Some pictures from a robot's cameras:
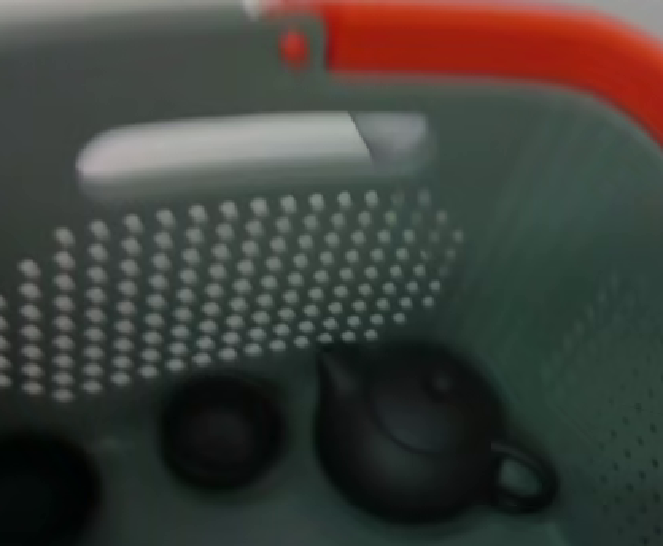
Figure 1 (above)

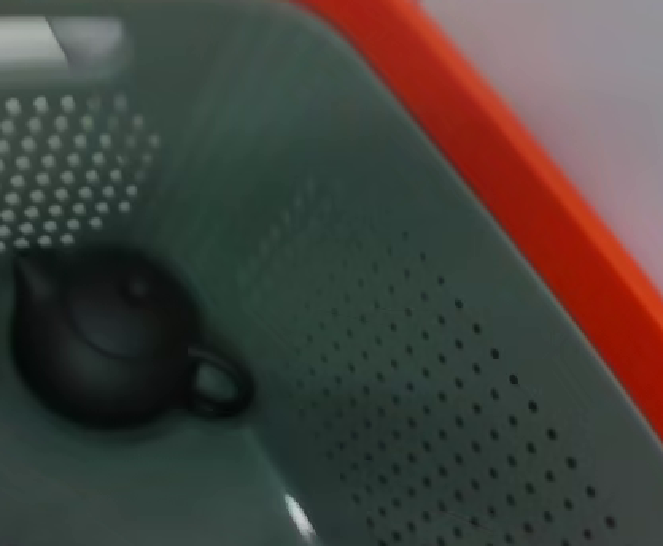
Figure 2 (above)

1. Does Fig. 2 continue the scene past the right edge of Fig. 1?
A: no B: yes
B: yes
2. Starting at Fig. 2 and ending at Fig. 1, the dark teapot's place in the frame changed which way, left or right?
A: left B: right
B: right
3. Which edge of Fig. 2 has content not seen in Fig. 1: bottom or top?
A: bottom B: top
A: bottom
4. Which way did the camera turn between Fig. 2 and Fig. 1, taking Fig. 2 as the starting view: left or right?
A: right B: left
B: left
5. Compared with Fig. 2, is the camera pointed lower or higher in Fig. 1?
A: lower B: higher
B: higher
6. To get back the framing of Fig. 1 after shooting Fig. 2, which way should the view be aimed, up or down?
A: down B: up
B: up
